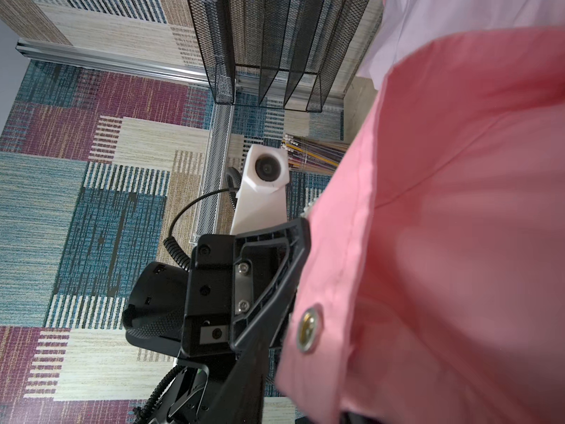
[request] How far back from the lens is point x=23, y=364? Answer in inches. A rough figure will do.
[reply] 23 inches.
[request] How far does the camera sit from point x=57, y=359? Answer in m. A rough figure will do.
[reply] 0.60 meters.
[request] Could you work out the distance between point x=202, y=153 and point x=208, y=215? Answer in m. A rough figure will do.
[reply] 0.20 meters.
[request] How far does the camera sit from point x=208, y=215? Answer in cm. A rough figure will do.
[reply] 65 centimeters.
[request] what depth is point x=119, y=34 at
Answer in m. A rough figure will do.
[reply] 0.66 meters.
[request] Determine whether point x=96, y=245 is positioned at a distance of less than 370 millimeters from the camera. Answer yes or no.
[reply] No.
